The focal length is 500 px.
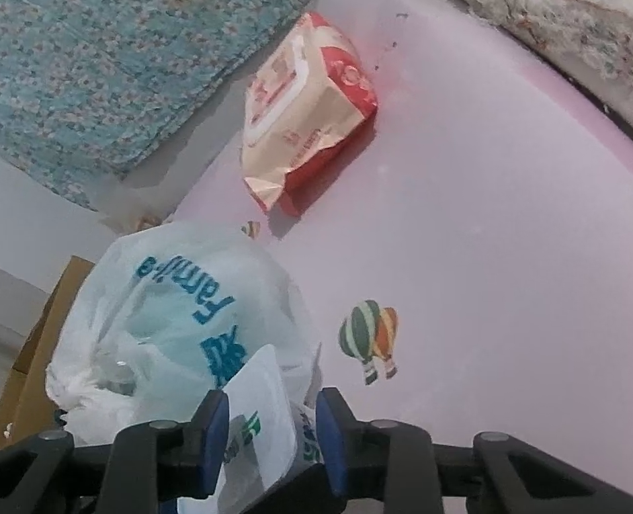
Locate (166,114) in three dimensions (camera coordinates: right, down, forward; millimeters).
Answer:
(-549, -544, 1783)

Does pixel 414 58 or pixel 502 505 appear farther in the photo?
pixel 414 58

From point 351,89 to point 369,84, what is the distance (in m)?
0.032

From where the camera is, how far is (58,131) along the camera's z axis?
5.623 feet

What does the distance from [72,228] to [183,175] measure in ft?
1.723

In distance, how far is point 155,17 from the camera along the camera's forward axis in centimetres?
158.5

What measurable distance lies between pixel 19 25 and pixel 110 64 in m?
0.397

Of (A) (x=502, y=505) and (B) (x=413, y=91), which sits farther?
(B) (x=413, y=91)

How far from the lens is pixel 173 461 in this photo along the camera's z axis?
0.291ft

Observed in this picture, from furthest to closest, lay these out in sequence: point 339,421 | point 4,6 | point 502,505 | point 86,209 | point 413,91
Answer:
point 86,209
point 4,6
point 413,91
point 339,421
point 502,505

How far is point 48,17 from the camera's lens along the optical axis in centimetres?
148.1

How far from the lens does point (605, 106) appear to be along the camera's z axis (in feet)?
0.694

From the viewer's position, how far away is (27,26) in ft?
4.845

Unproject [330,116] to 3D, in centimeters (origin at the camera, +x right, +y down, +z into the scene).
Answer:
(1.2, -10.5, 36.7)

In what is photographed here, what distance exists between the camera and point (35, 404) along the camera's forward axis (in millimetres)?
358

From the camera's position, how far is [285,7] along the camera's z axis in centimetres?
166.0

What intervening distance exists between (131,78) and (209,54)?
0.298 m

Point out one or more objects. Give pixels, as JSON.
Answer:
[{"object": "thin foil lid", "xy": [261, 412]}]
